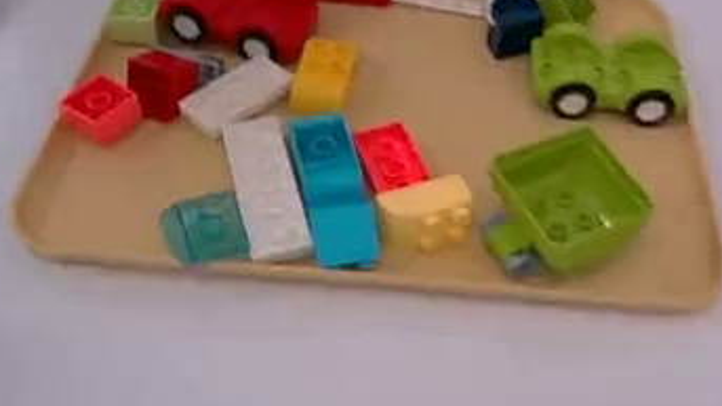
Prompt: Looking at the yellow block @ (426, 215), how wide is it? Round it. Tell me briefly.
Response: Around 5 cm, I'd say.

Prompt: In this picture, how far from the camera is the car @ (215, 3)? Round it. Tell me briefly.
Response: I'd say 52 cm.

Prompt: How distant is the car @ (215, 3) from the yellow block @ (426, 215)? Round it. Tell me briefly.
Response: The distance is about 21 cm.

Prompt: Camera-to-wooden tray range? Round it. Tell me briefly.
Response: Around 45 cm.

